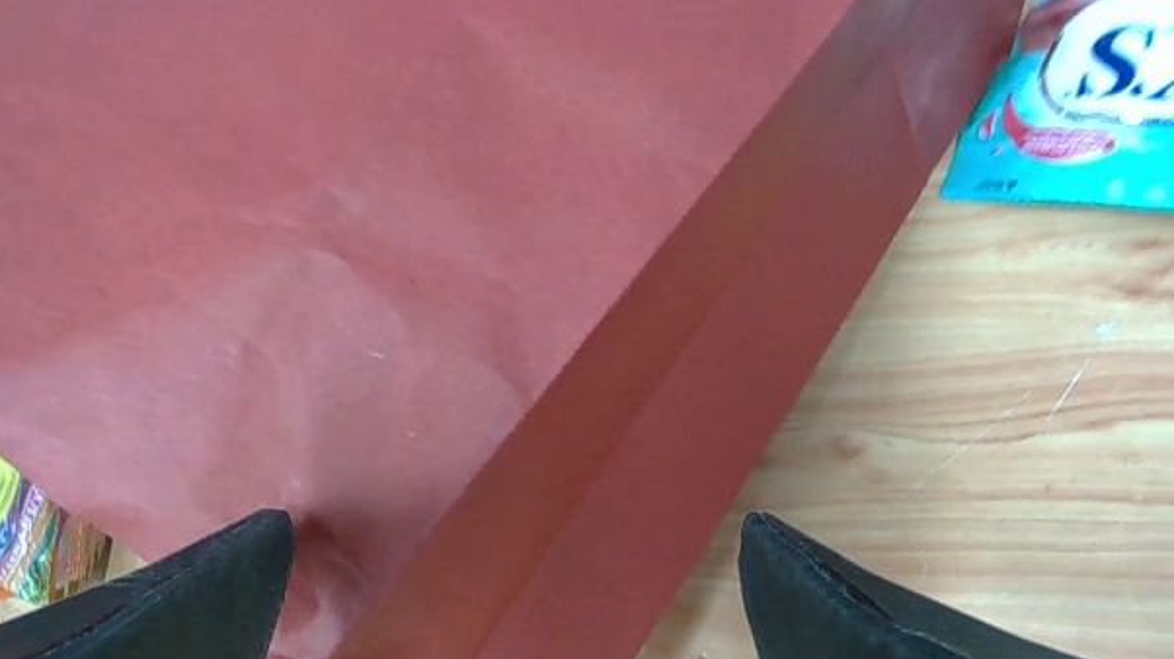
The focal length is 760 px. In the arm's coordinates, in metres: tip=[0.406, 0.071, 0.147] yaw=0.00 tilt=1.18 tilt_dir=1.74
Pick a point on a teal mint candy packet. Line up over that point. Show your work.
Teal mint candy packet: at (1071, 125)
Spot straight below the gripper: (511, 531)
Gap right in the picture ~ 0.138 m
Gap up in the picture ~ 0.133 m
Picture right, in the arm's axes = (cos(yaw), sin(yaw)) = (cos(0.00), sin(0.00)) = (1.000, 0.000)
Picture up, in the arm's axes = (-sin(yaw), cos(yaw)) = (0.000, 1.000)
Move = gap right * picture right + gap up * picture up = 0.138 * (1.000, 0.000) + 0.133 * (0.000, 1.000) = (0.138, 0.133) m
New position = tip + move = (0.406, 0.071) + (0.138, 0.133) = (0.544, 0.204) m
Length of the move = sqrt(0.138**2 + 0.133**2) = 0.192 m
Lined up before moving (within 0.02 m)? 0.192 >= 0.02, so no
